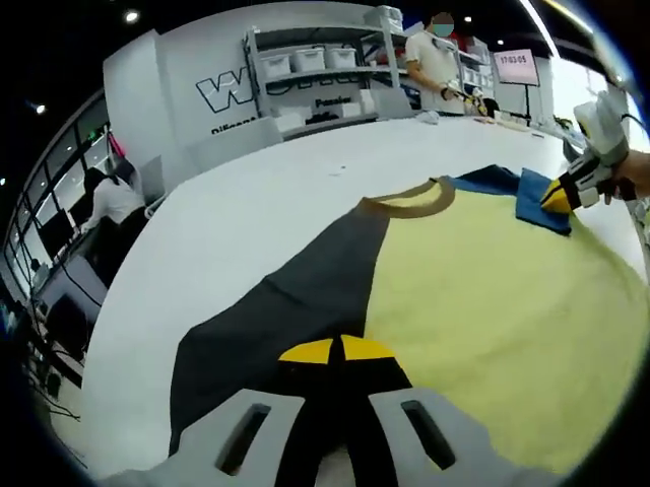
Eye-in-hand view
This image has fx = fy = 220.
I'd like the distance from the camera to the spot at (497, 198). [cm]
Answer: 21.1 centimeters.
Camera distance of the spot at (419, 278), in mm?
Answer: 145 millimeters, roughly.
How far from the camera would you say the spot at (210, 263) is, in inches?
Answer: Looks like 8.6 inches.
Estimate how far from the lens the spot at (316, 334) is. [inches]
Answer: Somewhere near 4.9 inches.
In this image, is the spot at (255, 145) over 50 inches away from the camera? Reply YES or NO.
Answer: NO
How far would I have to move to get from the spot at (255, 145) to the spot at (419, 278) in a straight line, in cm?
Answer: Around 99.3 centimeters.
